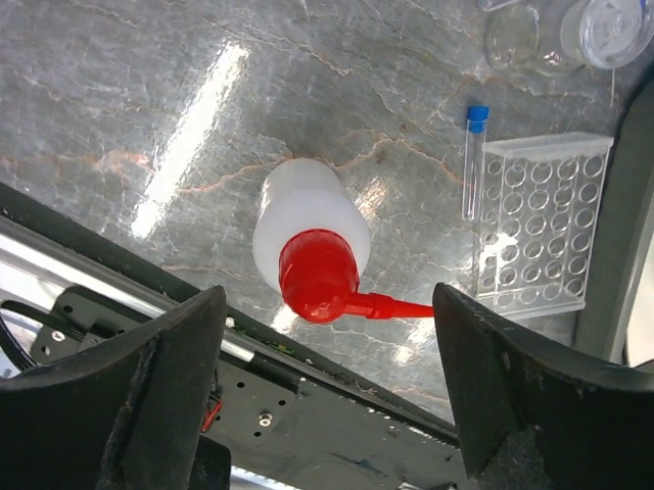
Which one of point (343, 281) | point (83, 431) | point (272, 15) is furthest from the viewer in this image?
point (272, 15)

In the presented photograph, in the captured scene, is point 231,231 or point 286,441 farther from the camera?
point 286,441

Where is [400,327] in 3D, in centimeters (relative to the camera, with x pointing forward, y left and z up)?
(34.0, -5.7, -6.8)

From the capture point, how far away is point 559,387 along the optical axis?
6.8 centimetres

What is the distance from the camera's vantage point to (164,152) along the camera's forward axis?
263 millimetres

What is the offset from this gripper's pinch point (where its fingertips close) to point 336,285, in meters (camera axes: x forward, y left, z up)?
(0.002, -0.003, 0.004)

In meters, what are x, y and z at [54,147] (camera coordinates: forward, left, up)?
(0.253, 0.178, 0.063)

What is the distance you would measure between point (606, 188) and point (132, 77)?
1.130 ft

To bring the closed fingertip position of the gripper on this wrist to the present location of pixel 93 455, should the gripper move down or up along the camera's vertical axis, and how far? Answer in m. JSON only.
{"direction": "down", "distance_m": 0.018}

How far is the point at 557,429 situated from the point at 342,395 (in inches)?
12.20

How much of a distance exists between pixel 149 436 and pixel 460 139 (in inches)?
10.44

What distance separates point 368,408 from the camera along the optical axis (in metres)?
0.368

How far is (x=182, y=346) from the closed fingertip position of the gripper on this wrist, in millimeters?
57

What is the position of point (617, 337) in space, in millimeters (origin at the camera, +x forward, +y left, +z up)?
(292, -210, -67)

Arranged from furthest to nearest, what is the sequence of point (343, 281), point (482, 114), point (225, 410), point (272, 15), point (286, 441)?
point (286, 441) > point (225, 410) > point (482, 114) > point (272, 15) > point (343, 281)

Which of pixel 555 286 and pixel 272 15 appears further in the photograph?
pixel 555 286

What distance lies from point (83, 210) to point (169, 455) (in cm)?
22.5

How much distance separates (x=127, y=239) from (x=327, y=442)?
253 millimetres

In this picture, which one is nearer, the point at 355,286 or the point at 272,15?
the point at 355,286

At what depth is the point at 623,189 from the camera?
281 mm

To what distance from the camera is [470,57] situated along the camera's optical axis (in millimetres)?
266

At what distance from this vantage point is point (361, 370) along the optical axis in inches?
13.85

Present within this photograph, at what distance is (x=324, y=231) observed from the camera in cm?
17.4

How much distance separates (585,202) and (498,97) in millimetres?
97

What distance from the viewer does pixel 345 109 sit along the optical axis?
10.54 inches

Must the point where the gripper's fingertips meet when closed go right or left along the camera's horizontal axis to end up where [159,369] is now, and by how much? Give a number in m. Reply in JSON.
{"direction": "left", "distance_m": 0.040}

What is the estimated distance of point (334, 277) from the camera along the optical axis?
15.3 cm
